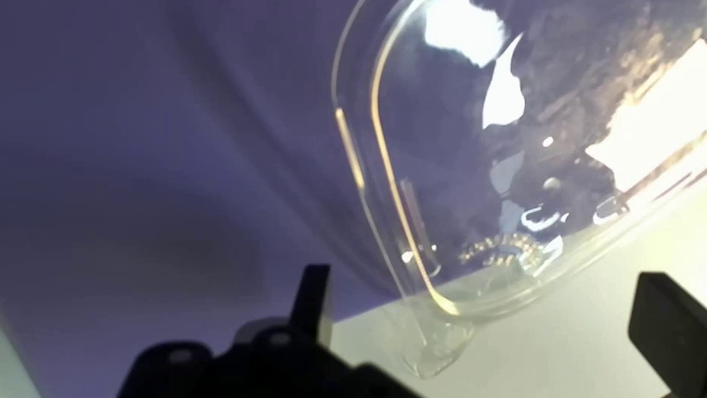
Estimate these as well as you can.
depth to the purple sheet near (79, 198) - 0.15 meters
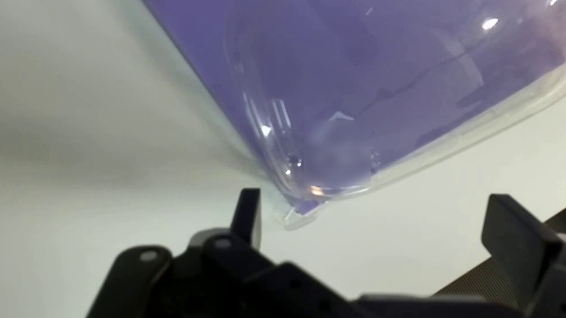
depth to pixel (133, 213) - 0.20 meters
